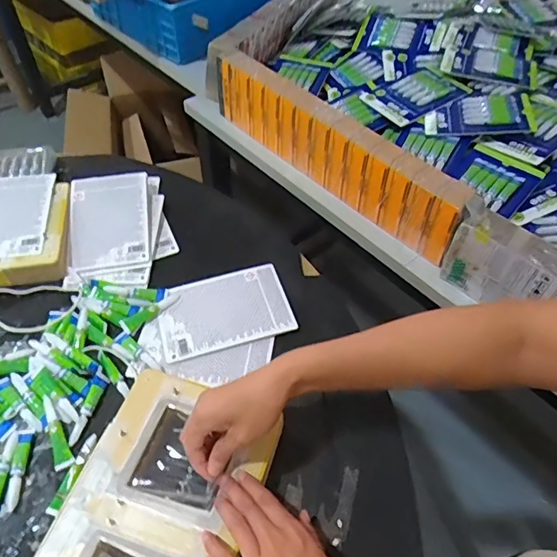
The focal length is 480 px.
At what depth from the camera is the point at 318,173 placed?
30.80 inches

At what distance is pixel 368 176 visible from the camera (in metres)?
0.70

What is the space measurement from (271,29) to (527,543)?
1322 mm

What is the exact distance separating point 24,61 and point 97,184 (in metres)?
1.78

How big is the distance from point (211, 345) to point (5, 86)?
7.388 ft

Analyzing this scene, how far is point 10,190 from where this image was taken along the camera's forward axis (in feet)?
2.33

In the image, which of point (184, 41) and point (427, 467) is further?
point (427, 467)

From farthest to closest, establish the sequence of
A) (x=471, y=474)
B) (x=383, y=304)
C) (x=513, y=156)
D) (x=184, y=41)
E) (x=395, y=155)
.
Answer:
(x=383, y=304)
(x=471, y=474)
(x=184, y=41)
(x=513, y=156)
(x=395, y=155)

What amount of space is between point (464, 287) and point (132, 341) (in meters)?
0.45

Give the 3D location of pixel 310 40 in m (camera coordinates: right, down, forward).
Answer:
(0.068, -0.502, 1.005)

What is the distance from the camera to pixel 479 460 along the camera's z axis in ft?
4.20

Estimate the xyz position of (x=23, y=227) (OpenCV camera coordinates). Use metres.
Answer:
(-0.356, -0.071, 0.665)

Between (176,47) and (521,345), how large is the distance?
3.091 ft

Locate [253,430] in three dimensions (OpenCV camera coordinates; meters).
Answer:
(-0.022, 0.139, 0.434)

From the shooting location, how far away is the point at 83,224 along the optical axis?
693 millimetres

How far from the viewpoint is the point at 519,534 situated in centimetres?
117.5

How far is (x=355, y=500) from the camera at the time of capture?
48.8 centimetres

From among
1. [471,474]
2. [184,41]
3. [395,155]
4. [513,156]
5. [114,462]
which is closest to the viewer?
[114,462]

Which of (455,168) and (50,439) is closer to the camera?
(50,439)

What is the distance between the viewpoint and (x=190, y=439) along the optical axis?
1.455 feet

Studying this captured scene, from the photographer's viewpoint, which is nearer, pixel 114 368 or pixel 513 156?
pixel 114 368

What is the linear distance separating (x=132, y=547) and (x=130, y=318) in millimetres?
270

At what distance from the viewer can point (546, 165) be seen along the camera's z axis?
0.75 m
